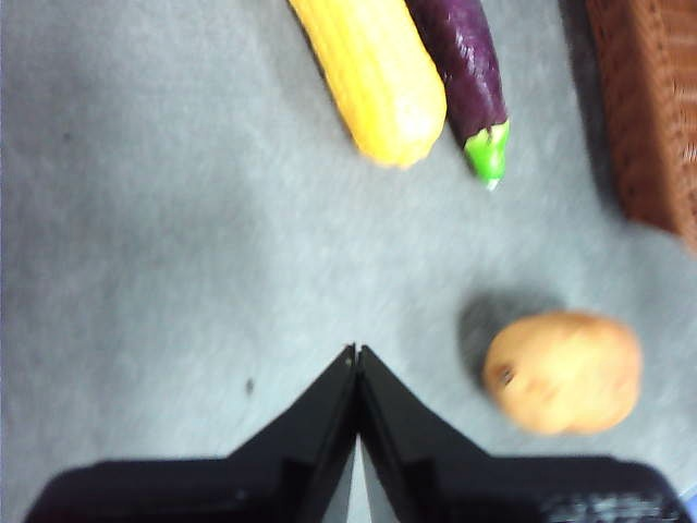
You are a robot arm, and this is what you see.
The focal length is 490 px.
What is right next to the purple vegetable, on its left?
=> A yellow vegetable
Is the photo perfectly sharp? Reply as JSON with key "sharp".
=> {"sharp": false}
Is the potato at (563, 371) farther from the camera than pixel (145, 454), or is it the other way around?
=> the potato at (563, 371)
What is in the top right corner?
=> It is part of a reddish-brown woven basket.
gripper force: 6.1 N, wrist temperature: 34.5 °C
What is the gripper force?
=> 6.1 N
